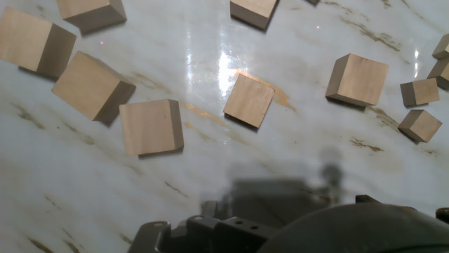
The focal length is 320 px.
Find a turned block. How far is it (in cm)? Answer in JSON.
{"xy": [92, 88], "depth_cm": 36.8}
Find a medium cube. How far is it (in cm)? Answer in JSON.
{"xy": [359, 73], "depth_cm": 38.0}
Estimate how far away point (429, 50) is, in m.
0.425
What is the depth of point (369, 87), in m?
0.381
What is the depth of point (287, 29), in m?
0.424
